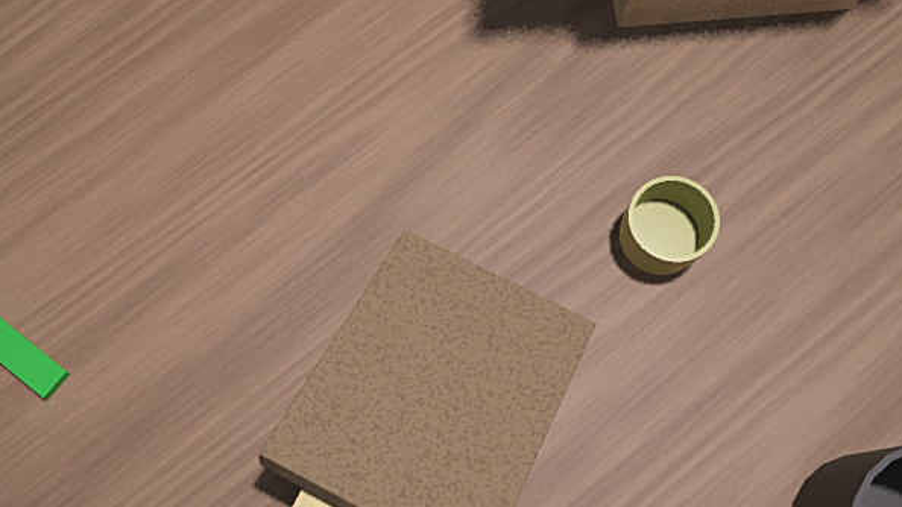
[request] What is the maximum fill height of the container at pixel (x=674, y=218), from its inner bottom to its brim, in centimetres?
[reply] about 1.7 cm
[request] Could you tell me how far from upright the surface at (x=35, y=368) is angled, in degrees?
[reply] about 90 degrees
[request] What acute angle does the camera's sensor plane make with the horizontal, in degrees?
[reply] about 18 degrees
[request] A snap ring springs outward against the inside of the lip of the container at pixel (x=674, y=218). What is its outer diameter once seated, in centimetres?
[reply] about 3.1 cm
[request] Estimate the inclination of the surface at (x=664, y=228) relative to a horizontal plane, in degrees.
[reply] about 0 degrees
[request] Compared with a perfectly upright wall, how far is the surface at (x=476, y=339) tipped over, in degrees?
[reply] about 72 degrees
